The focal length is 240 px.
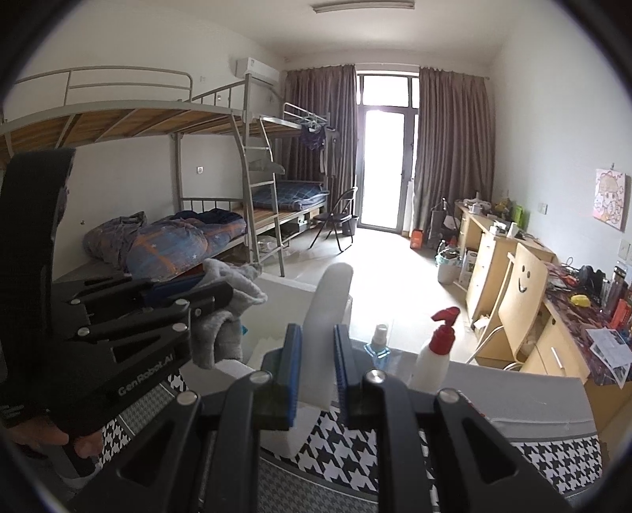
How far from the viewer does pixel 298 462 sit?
23.1 centimetres

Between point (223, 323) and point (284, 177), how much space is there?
4006 millimetres

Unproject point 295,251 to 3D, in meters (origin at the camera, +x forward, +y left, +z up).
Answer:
(2.838, 0.251, 0.194)

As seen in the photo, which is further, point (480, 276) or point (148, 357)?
point (480, 276)

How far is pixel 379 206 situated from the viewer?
3621 millimetres

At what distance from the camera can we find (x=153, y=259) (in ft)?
3.44

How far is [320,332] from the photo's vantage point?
12.4cm

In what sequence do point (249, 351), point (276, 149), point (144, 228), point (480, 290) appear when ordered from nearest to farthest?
point (249, 351), point (144, 228), point (480, 290), point (276, 149)

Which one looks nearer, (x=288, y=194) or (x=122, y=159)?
(x=122, y=159)

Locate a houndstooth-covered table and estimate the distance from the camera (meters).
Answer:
(348, 442), 0.260 meters

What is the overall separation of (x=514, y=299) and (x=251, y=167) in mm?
2045

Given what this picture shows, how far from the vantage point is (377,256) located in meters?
2.81

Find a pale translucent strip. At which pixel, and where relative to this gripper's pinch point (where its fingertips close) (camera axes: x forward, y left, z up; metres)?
(330, 312), offset (0.007, -0.007, 0.012)

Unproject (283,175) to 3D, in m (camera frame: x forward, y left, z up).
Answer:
(3.803, 0.546, 1.550)

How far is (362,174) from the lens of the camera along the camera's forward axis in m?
3.49

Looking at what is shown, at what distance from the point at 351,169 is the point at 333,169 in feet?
0.91

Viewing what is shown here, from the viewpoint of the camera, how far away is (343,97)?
2.98 m

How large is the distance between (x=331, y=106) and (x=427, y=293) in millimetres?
3004

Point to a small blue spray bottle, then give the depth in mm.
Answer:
(380,345), 308 mm

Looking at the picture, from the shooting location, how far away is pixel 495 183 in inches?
97.97
